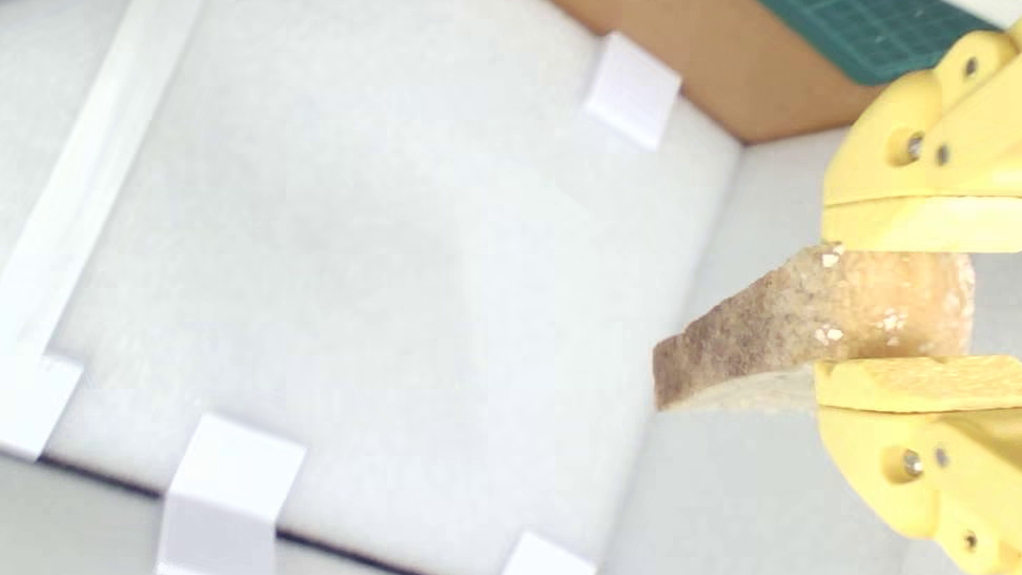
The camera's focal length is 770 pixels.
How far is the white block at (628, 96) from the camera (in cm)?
59.9
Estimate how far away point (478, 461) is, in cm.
55.5
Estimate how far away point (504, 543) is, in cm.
57.1
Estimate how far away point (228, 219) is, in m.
0.475
